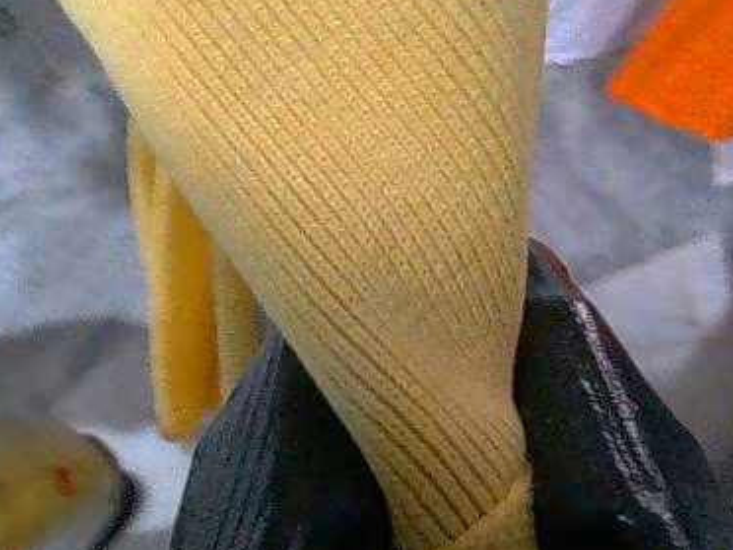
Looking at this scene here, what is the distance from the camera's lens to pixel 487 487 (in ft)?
0.199

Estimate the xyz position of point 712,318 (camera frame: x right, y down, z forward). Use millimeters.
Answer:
(477, 59, 1107)

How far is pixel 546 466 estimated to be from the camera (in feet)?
0.200

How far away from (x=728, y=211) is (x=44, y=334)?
3.089 ft

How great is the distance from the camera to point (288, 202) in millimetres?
58

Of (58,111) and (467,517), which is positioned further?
(58,111)

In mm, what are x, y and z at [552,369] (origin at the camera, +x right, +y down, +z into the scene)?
(15, 8, 66)

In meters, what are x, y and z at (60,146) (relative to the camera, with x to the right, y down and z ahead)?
(-0.357, -0.150, 0.927)

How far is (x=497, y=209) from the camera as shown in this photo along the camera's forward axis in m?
0.061

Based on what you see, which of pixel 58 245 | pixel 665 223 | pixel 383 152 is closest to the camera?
pixel 383 152

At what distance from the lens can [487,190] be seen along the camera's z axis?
6.0 cm

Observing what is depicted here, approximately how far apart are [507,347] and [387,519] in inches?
0.64

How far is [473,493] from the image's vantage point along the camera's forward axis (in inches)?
2.39

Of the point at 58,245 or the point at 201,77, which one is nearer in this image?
the point at 201,77

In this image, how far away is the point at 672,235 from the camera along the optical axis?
1.130 meters

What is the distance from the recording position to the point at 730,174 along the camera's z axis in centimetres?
119.3

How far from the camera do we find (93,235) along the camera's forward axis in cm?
90.7

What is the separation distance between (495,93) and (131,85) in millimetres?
29

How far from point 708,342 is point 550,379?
1.125m

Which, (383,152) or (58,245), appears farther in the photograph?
(58,245)

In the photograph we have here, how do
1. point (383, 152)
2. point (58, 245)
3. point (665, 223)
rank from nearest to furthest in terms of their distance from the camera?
1. point (383, 152)
2. point (58, 245)
3. point (665, 223)
